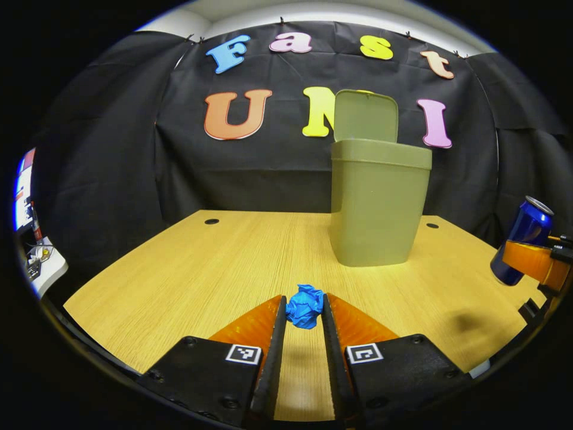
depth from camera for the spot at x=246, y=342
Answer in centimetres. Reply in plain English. 7.6 cm, roughly.
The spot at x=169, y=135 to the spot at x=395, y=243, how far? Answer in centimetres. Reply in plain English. approx 95.1 cm
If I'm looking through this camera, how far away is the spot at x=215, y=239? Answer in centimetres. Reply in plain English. Looks like 49.9 cm.
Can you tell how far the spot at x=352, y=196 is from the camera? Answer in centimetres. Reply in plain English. 31.5 cm from the camera.
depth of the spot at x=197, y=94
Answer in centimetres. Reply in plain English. Depth: 63.3 cm.
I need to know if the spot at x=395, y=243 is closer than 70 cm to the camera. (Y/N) Y.
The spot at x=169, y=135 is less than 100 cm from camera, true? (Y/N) Y.
